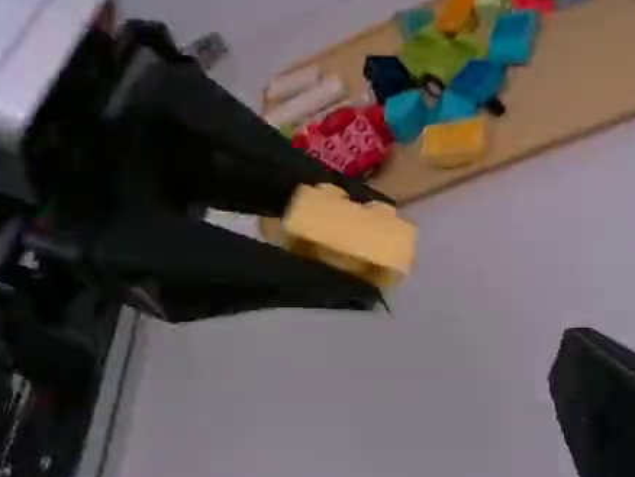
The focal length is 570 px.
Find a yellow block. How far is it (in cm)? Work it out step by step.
Position in the image: (364, 241)
Endpoints: (288, 206), (413, 258)
Apparent size = sqrt((413 - 288)**2 + (258 - 206)**2) = 135 px
True size ~ 3.5 cm
Depth = focal length * true size / apparent size = 570 * 3.5 / 135 = 14.8 cm
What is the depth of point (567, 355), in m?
0.091
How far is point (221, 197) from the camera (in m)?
0.201
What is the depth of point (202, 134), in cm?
16.5
